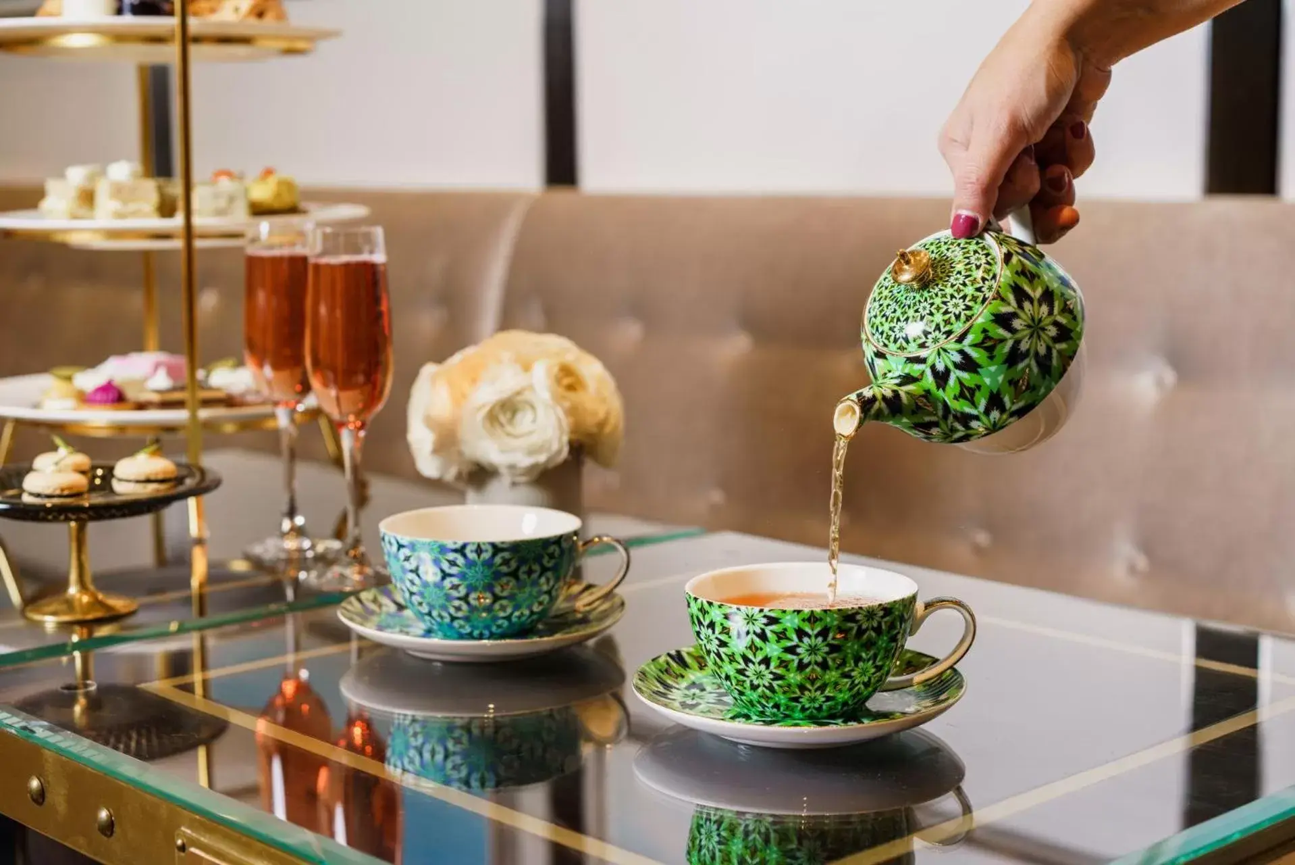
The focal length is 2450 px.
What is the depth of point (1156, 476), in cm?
204.4
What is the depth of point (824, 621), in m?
1.085
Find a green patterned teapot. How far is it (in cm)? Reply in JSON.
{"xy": [970, 345], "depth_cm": 116.8}
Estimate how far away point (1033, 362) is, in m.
1.179
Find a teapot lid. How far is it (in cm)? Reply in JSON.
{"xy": [932, 293], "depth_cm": 118.6}
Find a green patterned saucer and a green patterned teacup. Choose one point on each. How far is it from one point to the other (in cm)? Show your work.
Green patterned saucer: pixel (729, 721), depth ≈ 110.8 cm
Green patterned teacup: pixel (812, 637), depth ≈ 108.6 cm
Difference across the image ≈ 5.4 cm
Depth difference = 110.8 − 108.6 = 2.2 cm
Total distance = √(difference across the image² + depth difference²) = √(5.4² + 2.2²) = 5.8 cm
